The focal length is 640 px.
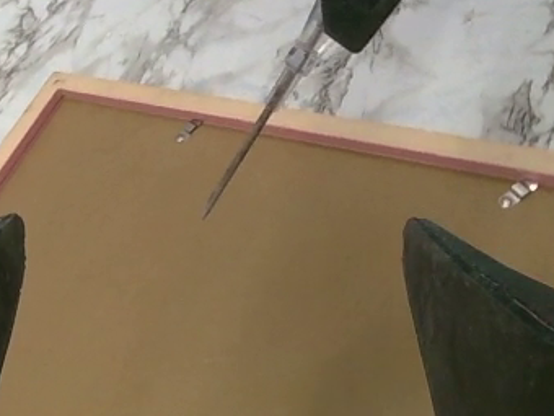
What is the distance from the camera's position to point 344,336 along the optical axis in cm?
31.5

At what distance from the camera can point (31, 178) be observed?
419 millimetres

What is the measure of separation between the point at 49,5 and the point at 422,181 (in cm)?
37.9

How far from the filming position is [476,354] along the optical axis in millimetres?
107

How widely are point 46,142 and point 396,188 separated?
0.796 feet

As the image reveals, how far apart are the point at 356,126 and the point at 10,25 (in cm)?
35.0

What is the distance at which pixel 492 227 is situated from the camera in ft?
1.070

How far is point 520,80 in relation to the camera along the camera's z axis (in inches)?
15.06

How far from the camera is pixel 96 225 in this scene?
0.385 m

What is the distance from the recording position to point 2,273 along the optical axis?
132mm

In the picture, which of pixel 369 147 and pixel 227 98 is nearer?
pixel 369 147

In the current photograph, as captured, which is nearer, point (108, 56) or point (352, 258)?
point (352, 258)

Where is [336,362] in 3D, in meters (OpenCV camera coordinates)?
(0.027, 0.072, 0.309)

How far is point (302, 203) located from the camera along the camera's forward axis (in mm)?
360

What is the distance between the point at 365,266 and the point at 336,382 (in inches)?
2.36

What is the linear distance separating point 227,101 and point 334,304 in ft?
0.498

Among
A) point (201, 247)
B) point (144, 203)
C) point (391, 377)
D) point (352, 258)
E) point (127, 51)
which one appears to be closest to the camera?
point (391, 377)

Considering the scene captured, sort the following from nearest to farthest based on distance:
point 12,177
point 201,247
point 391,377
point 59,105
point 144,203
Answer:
point 391,377, point 201,247, point 144,203, point 12,177, point 59,105

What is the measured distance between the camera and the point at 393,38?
16.73 inches

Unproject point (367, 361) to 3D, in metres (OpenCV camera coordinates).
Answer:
(0.042, 0.070, 0.306)

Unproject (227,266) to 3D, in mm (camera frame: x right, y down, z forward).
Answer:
(-27, 31, 350)

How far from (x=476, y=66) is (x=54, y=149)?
283mm

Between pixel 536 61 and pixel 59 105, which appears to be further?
pixel 59 105
